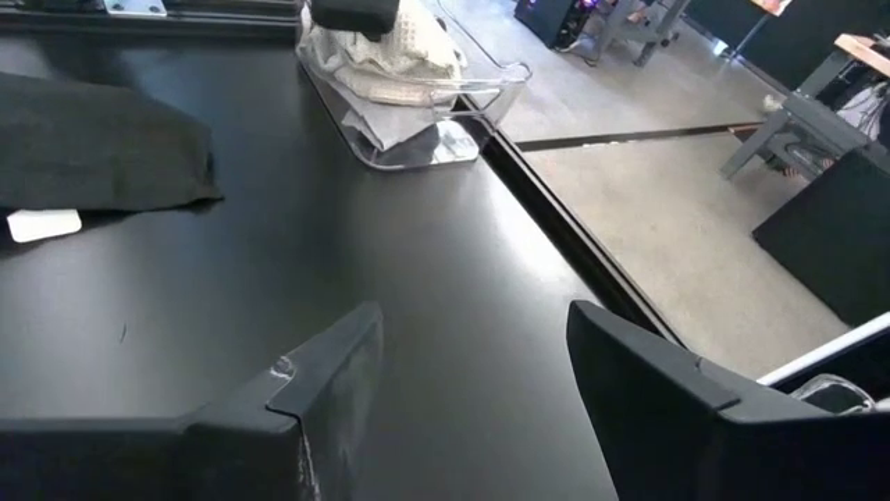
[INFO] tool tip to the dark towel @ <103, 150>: 34.4 centimeters
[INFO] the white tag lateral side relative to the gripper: left
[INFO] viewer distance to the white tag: 29.0 centimeters
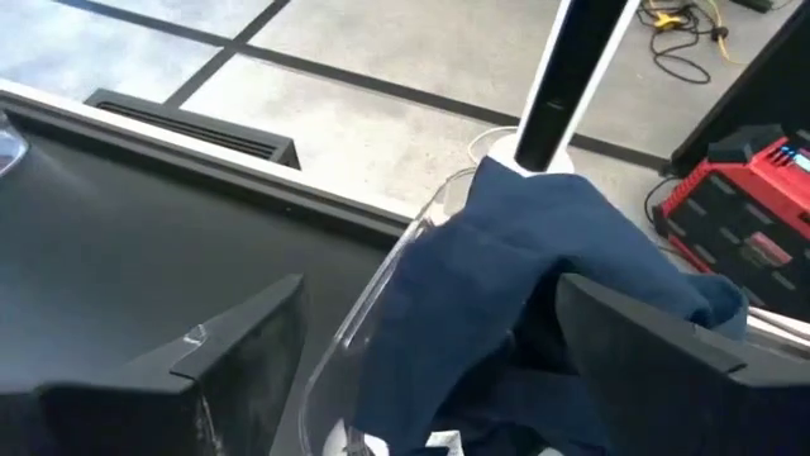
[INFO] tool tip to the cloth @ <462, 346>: 4.9 centimeters
